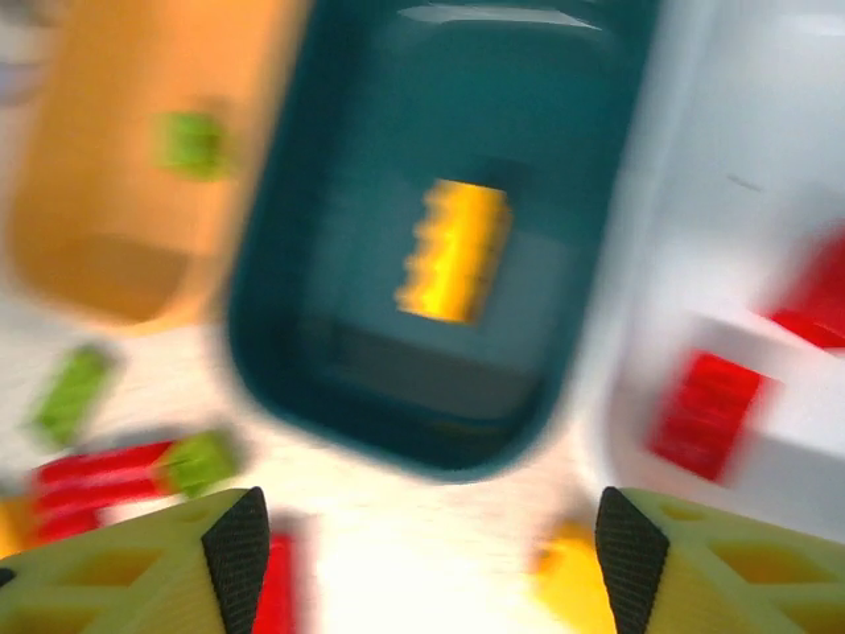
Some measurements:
Compared with the small red lego at <696, 435>, the teal tray at <508, 98> sits to the left in the photo.
the on-screen vertical direction for getting the teal tray at <508, 98> to the small red lego at <696, 435> is down
